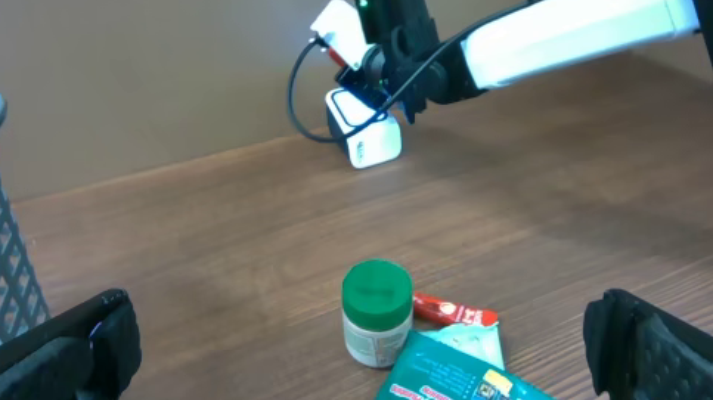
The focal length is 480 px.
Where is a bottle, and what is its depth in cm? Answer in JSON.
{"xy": [375, 285], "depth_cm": 43.5}
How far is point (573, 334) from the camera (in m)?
0.480
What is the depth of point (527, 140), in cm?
79.5
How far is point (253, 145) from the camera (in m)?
0.804
